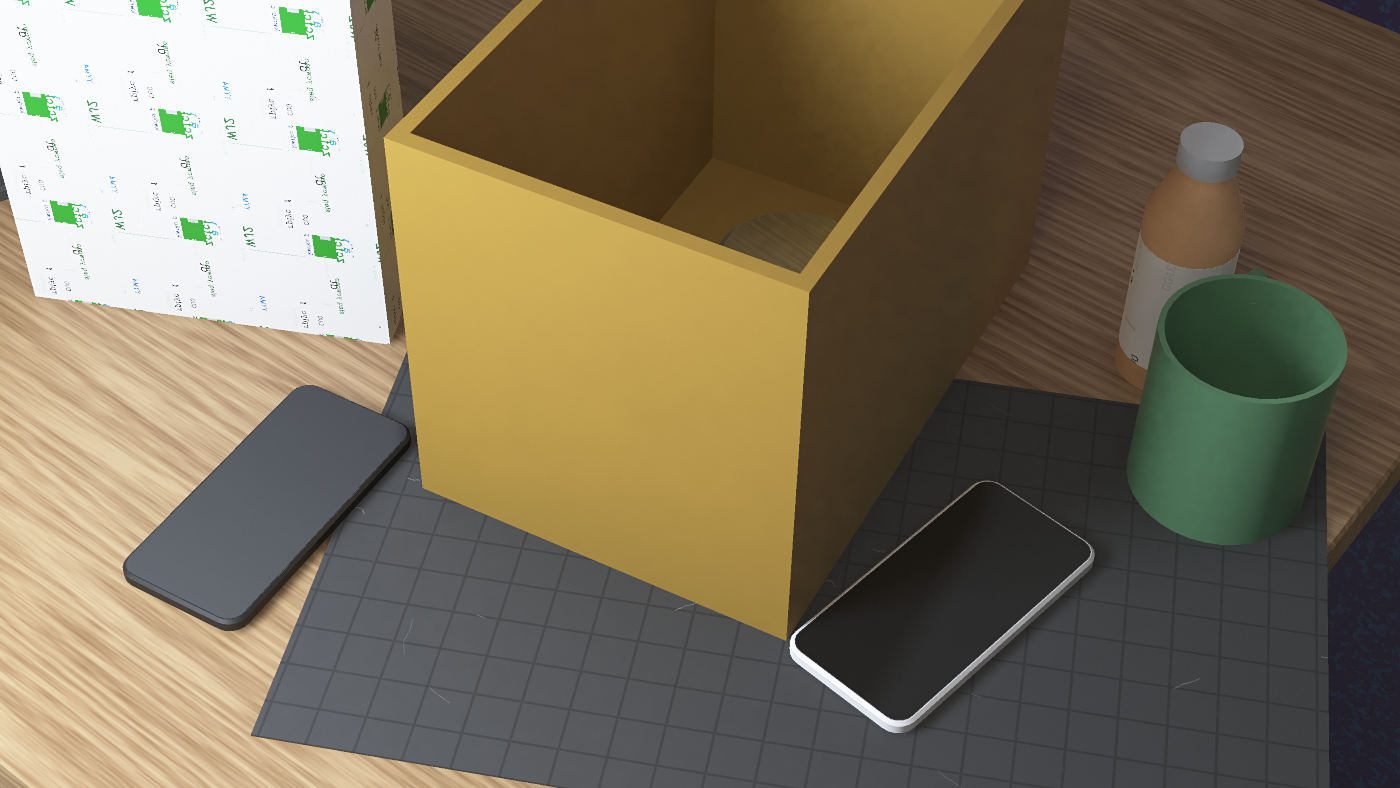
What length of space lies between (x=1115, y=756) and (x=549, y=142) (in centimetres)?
39.0

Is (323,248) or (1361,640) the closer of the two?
(323,248)

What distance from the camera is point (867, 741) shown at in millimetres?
994

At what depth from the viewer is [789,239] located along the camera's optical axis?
3.850 feet

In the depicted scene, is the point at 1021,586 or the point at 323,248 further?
the point at 323,248

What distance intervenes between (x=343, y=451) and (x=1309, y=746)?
47.9 cm

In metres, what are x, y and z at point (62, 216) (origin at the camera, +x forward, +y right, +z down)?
(1.145, -0.328, -0.091)

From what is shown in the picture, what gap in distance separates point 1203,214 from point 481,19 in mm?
504

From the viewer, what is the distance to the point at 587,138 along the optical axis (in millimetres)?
1110

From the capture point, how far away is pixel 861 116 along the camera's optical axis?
3.940 ft

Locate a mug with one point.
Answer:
(1223, 439)

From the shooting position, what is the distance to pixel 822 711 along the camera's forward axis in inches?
39.57

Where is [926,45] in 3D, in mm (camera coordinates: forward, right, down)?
(1149, 117, -180)

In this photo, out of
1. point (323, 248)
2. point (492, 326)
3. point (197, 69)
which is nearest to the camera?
point (492, 326)

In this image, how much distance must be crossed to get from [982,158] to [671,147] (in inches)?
8.78

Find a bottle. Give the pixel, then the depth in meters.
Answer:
(1182, 236), 1.078 meters

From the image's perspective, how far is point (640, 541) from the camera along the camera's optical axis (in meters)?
1.038

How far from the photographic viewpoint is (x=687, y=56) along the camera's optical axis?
1.189 m

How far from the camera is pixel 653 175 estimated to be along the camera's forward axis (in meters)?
1.205
